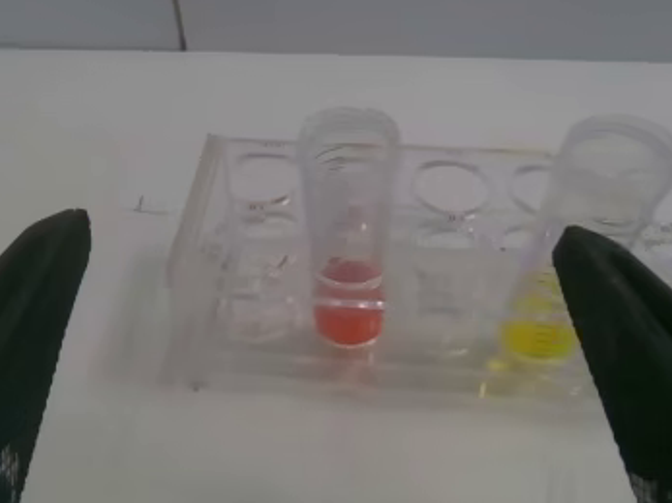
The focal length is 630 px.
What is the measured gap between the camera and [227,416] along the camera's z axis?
0.255m

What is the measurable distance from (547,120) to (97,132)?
267 mm

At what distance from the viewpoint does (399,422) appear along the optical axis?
0.839ft

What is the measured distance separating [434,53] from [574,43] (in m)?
0.085

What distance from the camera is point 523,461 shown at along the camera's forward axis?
247mm

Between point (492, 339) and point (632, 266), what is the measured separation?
156 mm

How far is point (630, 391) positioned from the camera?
0.098 metres

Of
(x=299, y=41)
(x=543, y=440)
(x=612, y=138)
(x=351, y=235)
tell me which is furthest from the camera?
(x=299, y=41)

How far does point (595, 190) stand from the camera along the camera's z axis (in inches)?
7.39

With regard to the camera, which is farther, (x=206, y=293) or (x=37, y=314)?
(x=206, y=293)

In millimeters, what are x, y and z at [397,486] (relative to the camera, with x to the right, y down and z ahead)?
(23, 89, 239)

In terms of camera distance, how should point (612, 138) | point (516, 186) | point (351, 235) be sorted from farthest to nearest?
point (516, 186) → point (351, 235) → point (612, 138)

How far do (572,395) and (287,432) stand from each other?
11.7 cm

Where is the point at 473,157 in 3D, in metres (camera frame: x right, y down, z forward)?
(0.074, -0.051, 0.356)

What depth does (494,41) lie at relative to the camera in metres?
0.414

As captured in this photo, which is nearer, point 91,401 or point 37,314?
point 37,314

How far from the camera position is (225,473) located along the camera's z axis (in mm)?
239

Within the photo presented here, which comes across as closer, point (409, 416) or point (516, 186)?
point (409, 416)

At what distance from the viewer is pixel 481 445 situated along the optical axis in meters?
0.251

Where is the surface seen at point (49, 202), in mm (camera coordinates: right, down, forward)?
(-158, -27, 332)

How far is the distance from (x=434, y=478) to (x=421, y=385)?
0.039 metres

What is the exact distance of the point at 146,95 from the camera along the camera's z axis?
39.3cm

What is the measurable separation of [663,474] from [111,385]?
0.224 meters
